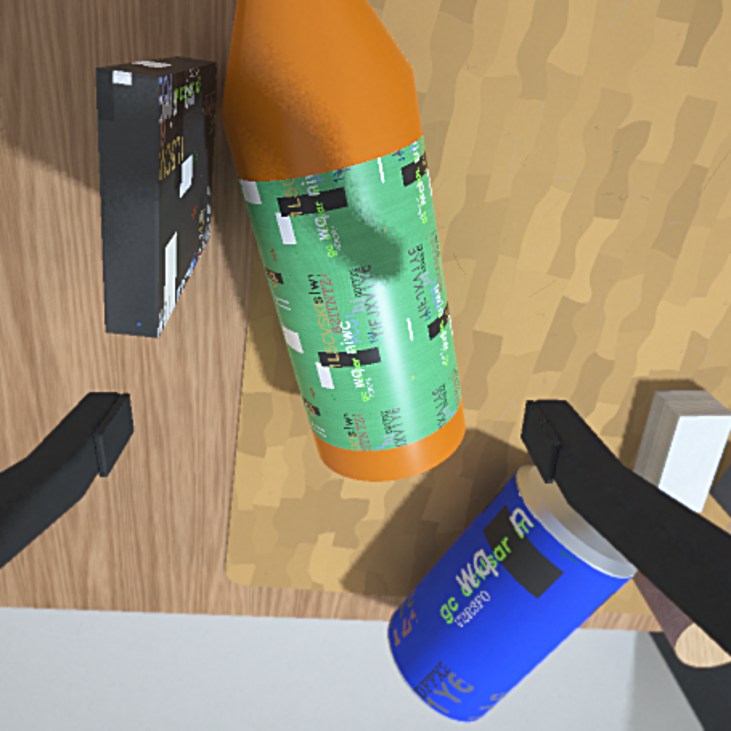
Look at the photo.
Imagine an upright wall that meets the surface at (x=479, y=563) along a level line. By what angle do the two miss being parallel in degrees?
Roughly 17 degrees.
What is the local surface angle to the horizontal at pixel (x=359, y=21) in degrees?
Roughly 51 degrees.
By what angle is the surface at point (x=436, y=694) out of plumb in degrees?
Roughly 64 degrees.
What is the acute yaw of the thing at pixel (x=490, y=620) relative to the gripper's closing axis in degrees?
Roughly 61 degrees.
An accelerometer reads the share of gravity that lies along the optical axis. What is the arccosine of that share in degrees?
Roughly 29 degrees.
